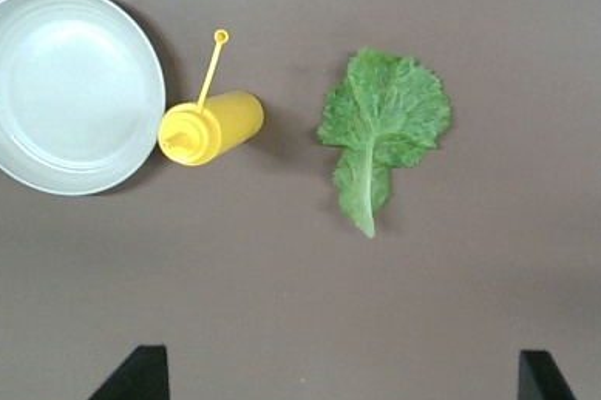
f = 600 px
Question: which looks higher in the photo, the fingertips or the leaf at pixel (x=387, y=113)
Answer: The leaf at pixel (x=387, y=113)

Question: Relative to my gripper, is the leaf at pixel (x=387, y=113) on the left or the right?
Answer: right

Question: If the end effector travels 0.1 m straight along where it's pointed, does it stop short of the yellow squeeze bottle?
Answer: Yes

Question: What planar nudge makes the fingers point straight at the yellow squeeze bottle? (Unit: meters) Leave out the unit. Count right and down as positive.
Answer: -0.123, -0.041

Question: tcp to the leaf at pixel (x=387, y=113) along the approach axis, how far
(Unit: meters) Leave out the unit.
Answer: 0.404

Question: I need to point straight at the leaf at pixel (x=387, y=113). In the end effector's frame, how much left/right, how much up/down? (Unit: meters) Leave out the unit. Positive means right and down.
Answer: 0.013, -0.044

